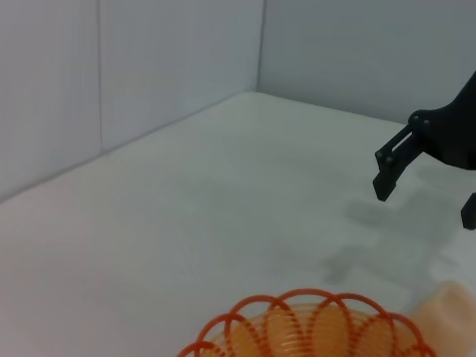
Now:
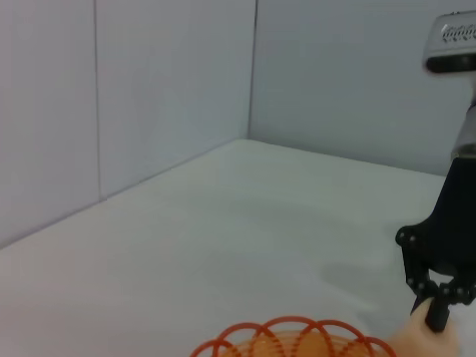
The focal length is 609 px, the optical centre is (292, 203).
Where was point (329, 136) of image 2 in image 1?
[342, 91]
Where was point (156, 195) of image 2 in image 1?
[161, 149]
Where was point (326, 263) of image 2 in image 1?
[340, 227]
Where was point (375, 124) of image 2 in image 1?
[391, 79]
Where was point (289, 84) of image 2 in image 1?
[301, 34]
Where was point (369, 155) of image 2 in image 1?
[383, 112]
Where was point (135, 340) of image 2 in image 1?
[141, 308]
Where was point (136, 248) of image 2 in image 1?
[141, 207]
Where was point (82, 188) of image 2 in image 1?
[83, 141]
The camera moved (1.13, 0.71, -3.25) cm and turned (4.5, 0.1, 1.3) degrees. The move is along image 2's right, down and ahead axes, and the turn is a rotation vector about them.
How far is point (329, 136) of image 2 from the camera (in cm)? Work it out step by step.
In image 1: (342, 91)
Lens distortion: small
Corrected for the turn = (342, 91) rotated by (-4.5, -0.1, -1.3) degrees = (338, 139)
Disparity in x = 338 - 329 = 9 px, too small to triangulate
Depth by eye ~ 89.9 cm
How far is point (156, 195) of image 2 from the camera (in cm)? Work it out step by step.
In image 1: (161, 149)
Lens distortion: small
Corrected for the turn = (161, 149) rotated by (-4.5, -0.1, -1.3) degrees = (160, 200)
Disparity in y = 200 - 195 = 5 px, too small to triangulate
Depth by eye ~ 69.5 cm
